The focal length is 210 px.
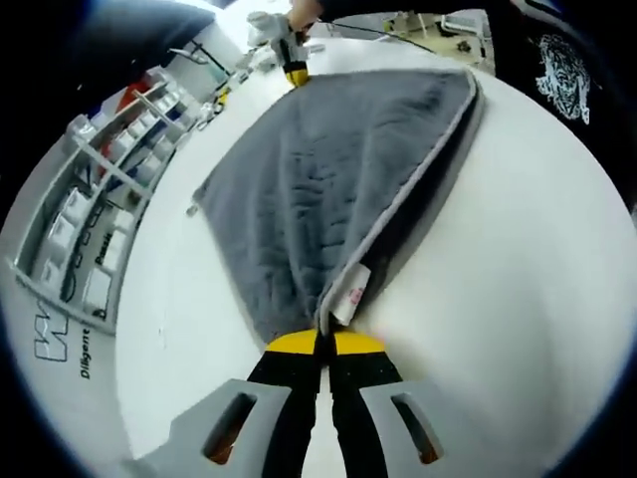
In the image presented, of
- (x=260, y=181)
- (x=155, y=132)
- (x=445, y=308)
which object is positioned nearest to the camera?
(x=445, y=308)

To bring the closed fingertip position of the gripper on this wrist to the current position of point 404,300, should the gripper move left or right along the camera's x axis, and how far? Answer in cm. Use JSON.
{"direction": "right", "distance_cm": 5.1}

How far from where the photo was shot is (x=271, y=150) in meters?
0.23

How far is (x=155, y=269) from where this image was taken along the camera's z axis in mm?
342

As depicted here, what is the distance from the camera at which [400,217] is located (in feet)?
0.42

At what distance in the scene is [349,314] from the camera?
0.11 metres

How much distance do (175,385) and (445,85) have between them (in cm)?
48.2

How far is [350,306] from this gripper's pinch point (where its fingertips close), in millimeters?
27

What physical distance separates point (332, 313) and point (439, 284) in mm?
64

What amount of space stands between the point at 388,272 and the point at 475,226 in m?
0.07

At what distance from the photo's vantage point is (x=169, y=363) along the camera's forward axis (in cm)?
19.4

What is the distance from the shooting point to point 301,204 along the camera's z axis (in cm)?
16.1

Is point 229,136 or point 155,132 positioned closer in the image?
point 229,136

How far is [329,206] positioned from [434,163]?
8.4cm

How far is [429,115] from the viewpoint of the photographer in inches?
5.55

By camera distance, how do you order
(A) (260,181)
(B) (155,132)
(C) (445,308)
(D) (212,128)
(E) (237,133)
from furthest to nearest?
(B) (155,132) > (D) (212,128) > (E) (237,133) > (A) (260,181) > (C) (445,308)

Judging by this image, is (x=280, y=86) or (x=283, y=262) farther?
(x=280, y=86)

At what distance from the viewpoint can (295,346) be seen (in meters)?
0.09

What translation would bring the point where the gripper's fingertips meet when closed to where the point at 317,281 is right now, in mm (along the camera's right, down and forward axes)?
(-1, -23, 7)

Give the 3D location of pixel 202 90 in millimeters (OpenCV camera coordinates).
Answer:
(-2891, -3566, 3547)

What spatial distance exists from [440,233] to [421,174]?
0.129ft

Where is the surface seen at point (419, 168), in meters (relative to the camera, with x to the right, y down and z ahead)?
(0.062, -0.045, 0.121)

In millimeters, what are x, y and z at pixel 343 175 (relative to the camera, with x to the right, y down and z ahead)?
(16, -48, 157)

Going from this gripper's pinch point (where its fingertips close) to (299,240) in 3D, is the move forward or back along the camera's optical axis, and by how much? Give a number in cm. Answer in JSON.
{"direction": "forward", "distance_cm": 2.2}

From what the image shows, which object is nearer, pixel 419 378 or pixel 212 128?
pixel 419 378

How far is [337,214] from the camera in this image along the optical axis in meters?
0.14

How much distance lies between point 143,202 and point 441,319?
264.2 cm
